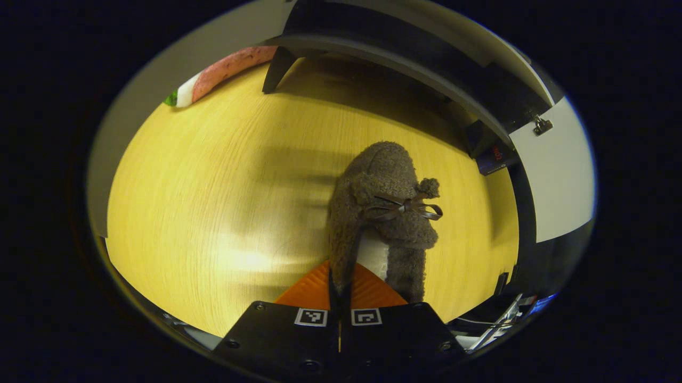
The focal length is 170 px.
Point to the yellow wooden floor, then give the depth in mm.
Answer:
(213, 202), 143 mm

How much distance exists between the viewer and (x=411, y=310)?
0.063 meters

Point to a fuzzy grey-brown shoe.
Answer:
[381, 213]

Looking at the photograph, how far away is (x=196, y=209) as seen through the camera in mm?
134

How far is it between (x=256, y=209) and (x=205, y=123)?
0.532 feet

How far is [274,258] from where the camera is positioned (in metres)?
0.147

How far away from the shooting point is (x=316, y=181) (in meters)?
0.183

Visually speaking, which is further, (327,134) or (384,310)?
(327,134)

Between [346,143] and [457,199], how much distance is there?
0.709 ft

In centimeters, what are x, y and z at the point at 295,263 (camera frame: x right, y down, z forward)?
(-4.5, 7.9, 15.2)

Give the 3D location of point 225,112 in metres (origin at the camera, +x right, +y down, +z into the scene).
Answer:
(-0.162, -0.129, 0.172)

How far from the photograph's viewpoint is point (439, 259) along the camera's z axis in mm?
200

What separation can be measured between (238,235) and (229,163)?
0.091 m

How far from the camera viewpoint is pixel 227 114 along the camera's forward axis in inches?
6.78

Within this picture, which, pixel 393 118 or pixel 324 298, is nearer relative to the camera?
pixel 324 298

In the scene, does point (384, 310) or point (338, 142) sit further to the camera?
point (338, 142)

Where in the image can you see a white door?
[554, 175]

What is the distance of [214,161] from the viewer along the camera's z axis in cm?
15.4

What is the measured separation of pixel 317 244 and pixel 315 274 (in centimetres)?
4.7

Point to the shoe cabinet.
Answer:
[426,64]

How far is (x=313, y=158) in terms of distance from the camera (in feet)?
0.623
